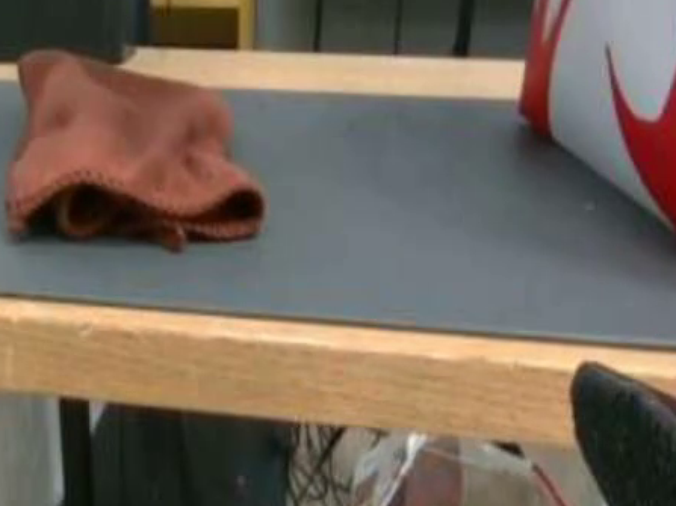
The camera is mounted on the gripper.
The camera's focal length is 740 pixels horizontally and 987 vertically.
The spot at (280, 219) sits 32 centimeters from the camera.
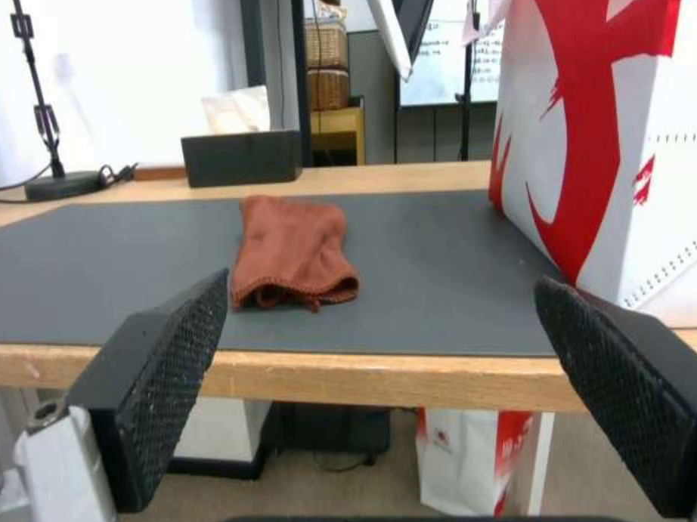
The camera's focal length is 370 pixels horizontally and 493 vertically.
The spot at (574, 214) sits 29 centimeters from the camera.
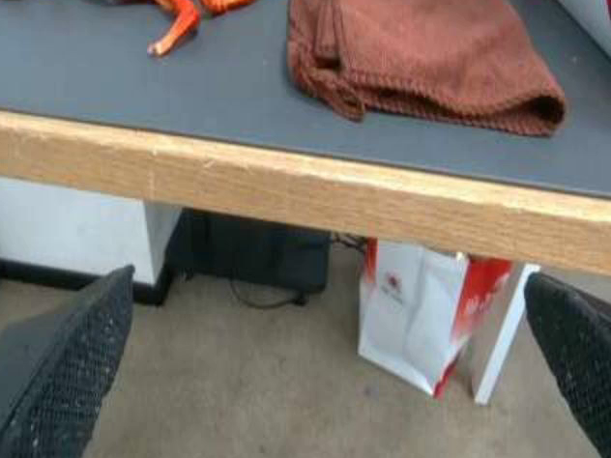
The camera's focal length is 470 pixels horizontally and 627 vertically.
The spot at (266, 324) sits 113 centimeters from the camera.
